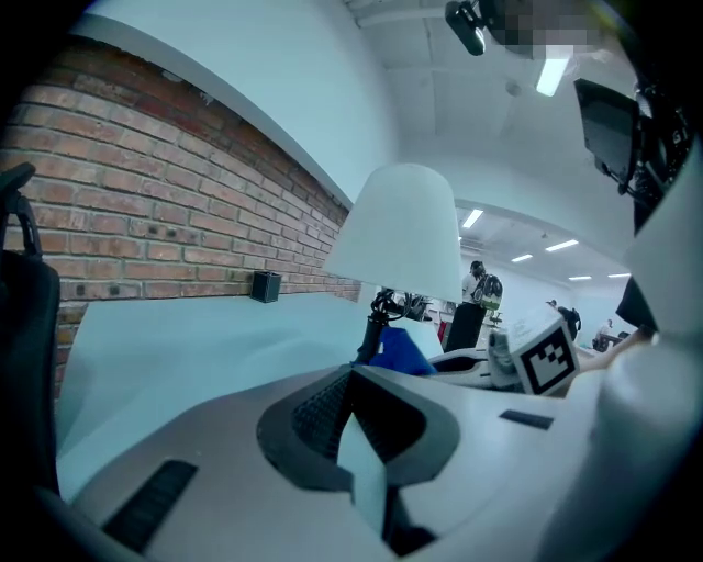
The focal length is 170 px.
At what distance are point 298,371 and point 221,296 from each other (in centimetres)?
51.1

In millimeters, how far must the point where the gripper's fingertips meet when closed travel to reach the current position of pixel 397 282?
84

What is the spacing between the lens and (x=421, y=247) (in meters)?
0.168

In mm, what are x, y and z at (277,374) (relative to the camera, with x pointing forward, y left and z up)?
(271, 135, -172)

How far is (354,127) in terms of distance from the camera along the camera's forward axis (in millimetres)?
870

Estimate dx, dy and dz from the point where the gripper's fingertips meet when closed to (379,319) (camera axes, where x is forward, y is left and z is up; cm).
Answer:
(15.5, -4.0, -0.8)

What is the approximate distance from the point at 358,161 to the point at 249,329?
1.229 m

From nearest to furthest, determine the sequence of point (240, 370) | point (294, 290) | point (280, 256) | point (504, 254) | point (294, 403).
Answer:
point (294, 403) → point (240, 370) → point (280, 256) → point (294, 290) → point (504, 254)

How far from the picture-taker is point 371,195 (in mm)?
201

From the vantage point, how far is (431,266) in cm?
16.6

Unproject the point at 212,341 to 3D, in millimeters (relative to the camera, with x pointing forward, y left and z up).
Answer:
(294, 304, -132)

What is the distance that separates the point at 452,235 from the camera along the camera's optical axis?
18.4 centimetres

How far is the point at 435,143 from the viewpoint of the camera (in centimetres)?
180.1

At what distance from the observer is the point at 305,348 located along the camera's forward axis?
395mm

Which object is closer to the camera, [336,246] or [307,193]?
[336,246]

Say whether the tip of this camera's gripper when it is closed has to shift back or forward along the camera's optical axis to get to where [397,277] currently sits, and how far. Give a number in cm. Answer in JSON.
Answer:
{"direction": "forward", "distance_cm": 5.3}

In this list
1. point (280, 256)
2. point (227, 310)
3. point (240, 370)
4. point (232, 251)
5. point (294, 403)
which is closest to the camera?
point (294, 403)

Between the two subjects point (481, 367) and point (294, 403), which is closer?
point (294, 403)

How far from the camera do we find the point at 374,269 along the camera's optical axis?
0.565 feet

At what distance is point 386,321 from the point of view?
26.7cm

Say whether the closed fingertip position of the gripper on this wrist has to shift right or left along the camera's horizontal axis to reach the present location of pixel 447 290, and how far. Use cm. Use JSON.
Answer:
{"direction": "right", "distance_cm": 9.9}

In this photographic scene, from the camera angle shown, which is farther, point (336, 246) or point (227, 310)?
point (227, 310)

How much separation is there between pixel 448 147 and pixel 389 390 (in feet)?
9.454

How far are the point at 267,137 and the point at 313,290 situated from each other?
93.9 cm

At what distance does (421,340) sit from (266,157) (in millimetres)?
1021

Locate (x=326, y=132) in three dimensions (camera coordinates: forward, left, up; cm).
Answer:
(67.2, 12.0, 76.7)

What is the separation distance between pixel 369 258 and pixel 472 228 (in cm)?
550.9
